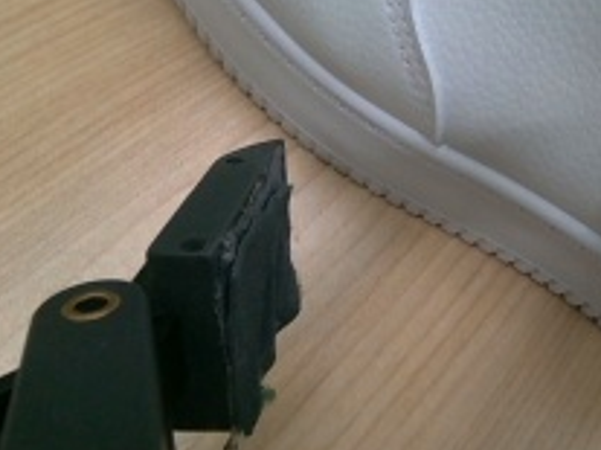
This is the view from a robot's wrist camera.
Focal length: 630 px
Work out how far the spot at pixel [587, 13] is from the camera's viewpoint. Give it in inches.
~4.0 in

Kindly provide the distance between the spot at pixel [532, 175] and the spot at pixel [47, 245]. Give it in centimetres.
~10.5 cm

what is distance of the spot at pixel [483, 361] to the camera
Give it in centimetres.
~14.7 cm

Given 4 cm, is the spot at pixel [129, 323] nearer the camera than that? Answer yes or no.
no

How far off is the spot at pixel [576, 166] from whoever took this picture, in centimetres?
~11.5 cm

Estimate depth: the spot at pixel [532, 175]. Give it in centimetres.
~12.1 cm

